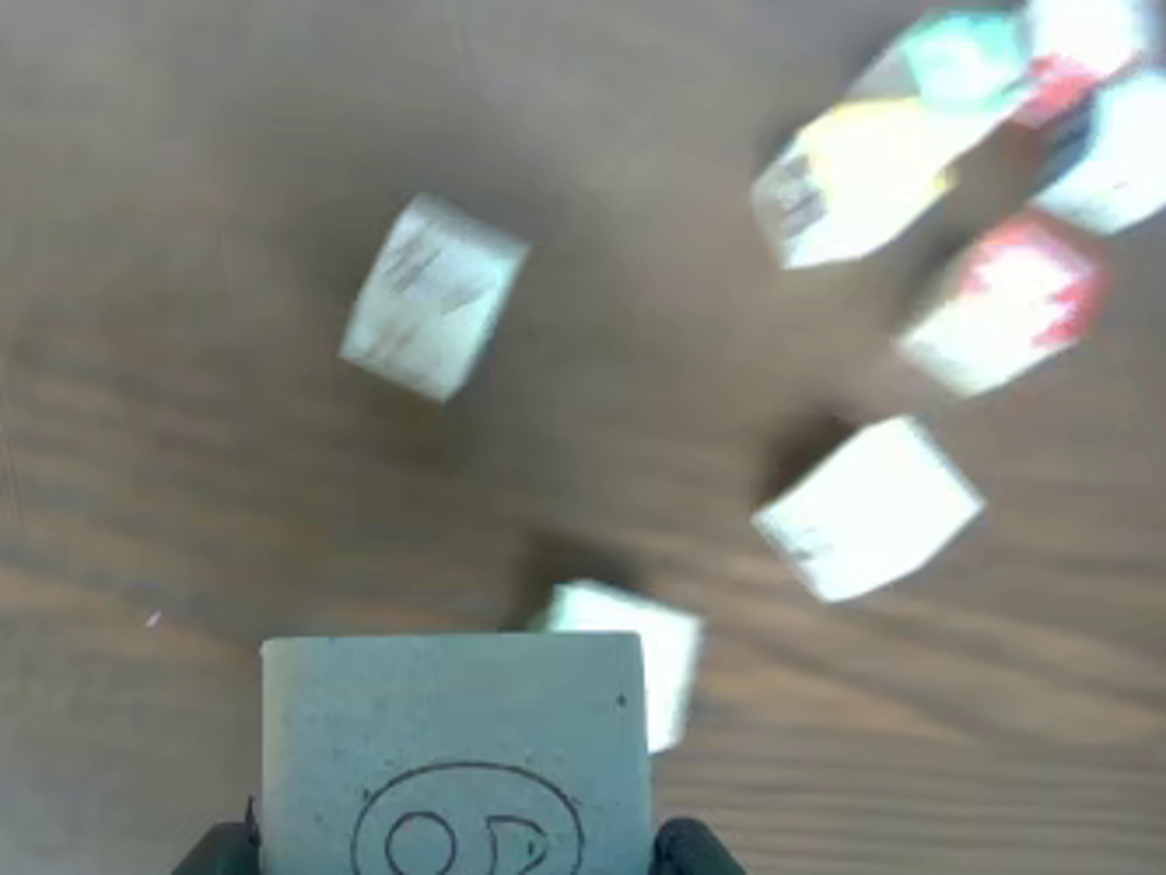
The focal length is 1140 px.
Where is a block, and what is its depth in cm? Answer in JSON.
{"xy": [453, 743], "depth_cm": 8.6}
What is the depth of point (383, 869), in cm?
8.4
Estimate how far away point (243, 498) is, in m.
0.275
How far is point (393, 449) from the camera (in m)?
0.287
